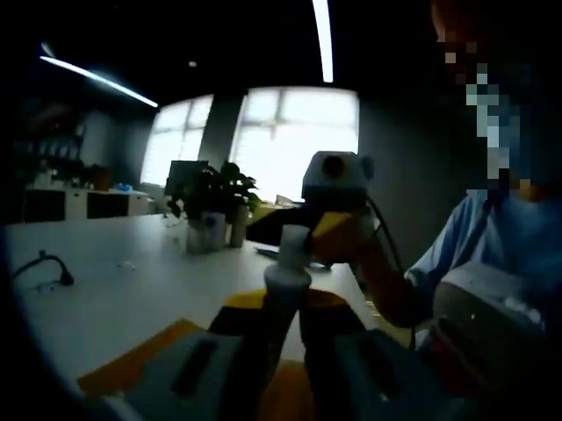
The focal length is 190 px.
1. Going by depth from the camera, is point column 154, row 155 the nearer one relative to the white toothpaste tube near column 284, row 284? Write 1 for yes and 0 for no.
0
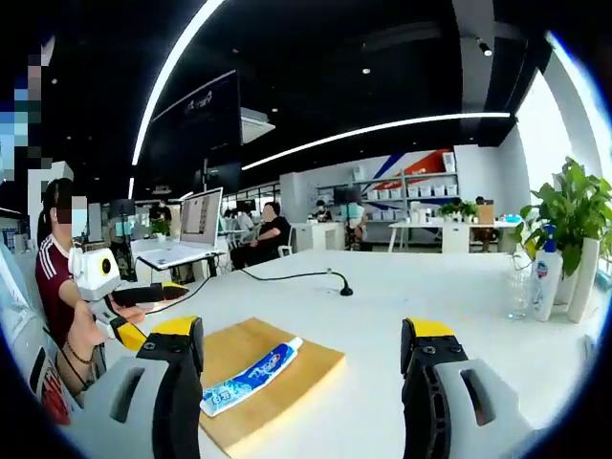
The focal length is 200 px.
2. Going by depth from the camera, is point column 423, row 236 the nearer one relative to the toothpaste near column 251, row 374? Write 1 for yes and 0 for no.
0
